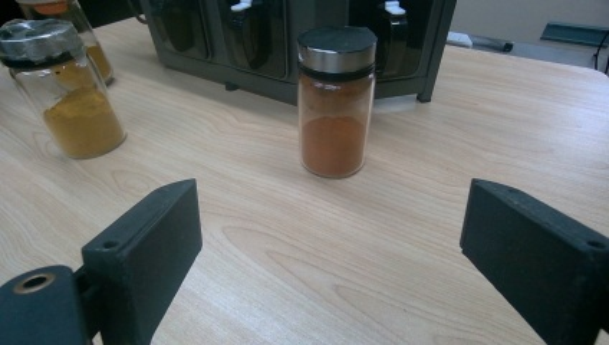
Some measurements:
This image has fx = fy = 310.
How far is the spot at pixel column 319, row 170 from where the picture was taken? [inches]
11in
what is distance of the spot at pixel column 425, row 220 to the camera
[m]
0.24m
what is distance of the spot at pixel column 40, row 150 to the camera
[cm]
31cm
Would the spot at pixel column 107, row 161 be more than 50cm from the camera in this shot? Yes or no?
no
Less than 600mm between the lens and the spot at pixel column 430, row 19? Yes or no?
yes
